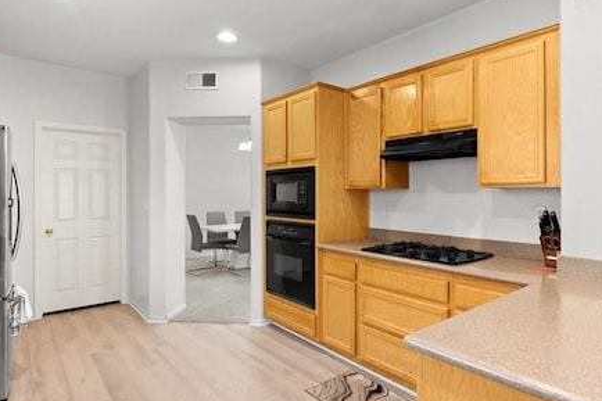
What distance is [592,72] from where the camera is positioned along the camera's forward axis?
1854 millimetres

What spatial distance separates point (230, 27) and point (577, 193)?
9.03 feet

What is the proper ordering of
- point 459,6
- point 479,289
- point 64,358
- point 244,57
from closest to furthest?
point 479,289 → point 459,6 → point 64,358 → point 244,57

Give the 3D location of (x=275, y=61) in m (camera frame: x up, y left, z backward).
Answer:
(1.47, 0.26, -4.16)

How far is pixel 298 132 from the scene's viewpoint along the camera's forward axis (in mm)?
3574

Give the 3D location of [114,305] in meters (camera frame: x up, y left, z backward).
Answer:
(-1.20, 2.13, -4.79)

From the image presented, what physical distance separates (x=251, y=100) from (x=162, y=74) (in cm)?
98

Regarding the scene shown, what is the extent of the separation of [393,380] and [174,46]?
3.38 meters

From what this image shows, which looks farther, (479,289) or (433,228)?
(433,228)

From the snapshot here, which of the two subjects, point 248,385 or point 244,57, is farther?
point 244,57

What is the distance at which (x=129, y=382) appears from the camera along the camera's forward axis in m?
2.96

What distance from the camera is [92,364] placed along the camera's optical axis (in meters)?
3.25

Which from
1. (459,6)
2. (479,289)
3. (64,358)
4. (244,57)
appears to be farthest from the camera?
(244,57)

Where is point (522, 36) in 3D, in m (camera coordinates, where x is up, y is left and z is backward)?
(0.97, -1.31, -2.26)

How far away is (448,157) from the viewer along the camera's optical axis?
2966 mm

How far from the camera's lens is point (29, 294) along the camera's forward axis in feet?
14.1

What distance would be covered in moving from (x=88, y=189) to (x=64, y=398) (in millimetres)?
2542

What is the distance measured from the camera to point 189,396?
9.02ft

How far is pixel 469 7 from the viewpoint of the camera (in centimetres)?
285

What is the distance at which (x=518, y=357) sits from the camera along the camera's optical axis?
1032mm

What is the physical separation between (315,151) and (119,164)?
2683 millimetres

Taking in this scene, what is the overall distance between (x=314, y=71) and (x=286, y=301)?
8.24ft

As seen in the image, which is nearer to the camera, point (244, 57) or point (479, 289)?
point (479, 289)
